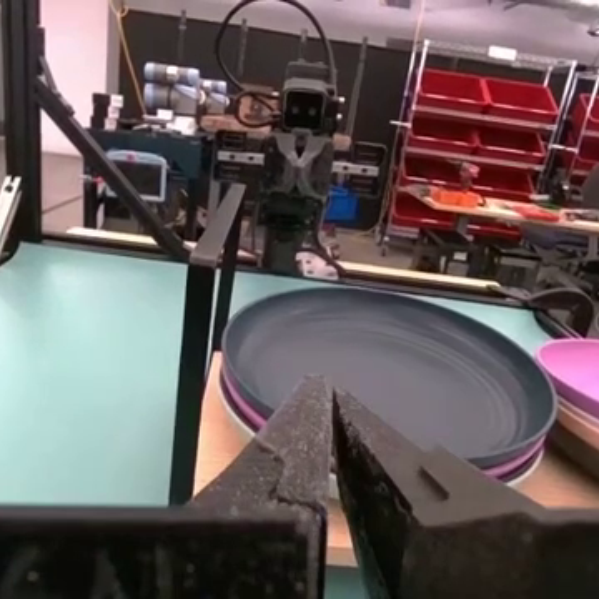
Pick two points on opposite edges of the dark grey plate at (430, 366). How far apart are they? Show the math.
Physical size ≈ 19.1 cm
Edge pixels: (226, 331), (554, 407)
Size in pixels = √((554 - 226)² + (407 - 331)²) = 337 px
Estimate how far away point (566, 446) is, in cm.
33.1
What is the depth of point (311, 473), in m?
0.066
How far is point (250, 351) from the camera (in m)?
0.330
